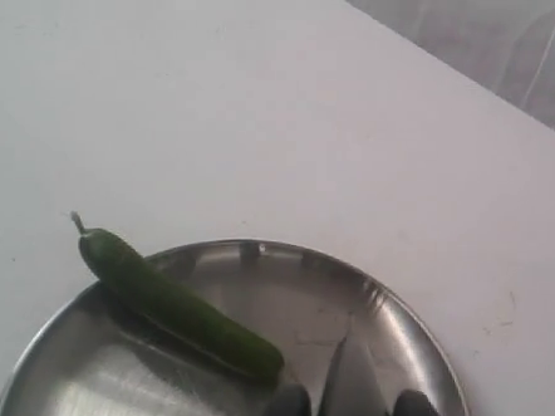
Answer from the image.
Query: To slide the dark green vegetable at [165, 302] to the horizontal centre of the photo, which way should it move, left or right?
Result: right
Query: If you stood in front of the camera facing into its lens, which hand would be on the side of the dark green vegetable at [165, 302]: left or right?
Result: right
